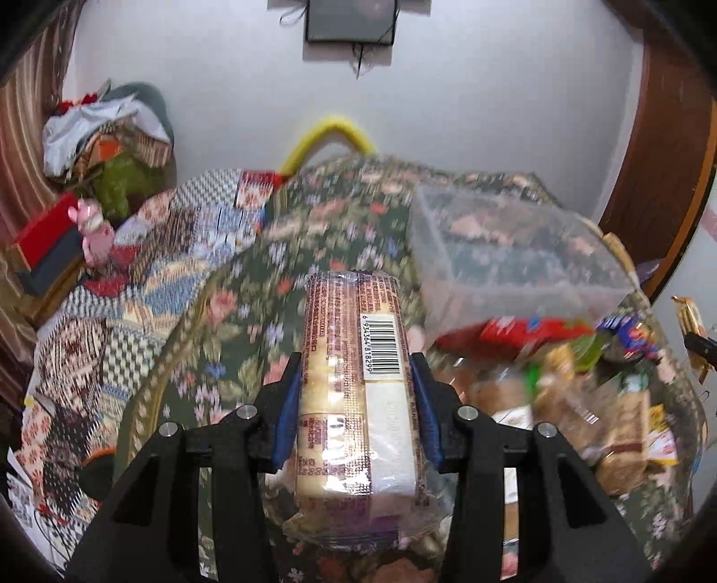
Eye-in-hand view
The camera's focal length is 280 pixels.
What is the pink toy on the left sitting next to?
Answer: The pink toy is next to a stacked red and blue box-like object.
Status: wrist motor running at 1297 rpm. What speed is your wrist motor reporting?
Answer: My wrist motor is reporting 1297 rpm.
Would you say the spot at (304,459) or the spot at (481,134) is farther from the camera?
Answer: the spot at (481,134)
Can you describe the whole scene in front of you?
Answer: My gripper is holding a clear-wrapped package with a barcode above a bed covered in floral and patchwork fabric. A clear plastic bin and a pile of packaged items sit on the right, while a pink toy and a heap of cloth are on the left. Behind the bed is a pale wall with a dark box-like object mounted on it.
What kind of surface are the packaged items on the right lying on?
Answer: A dark green floral cloth.
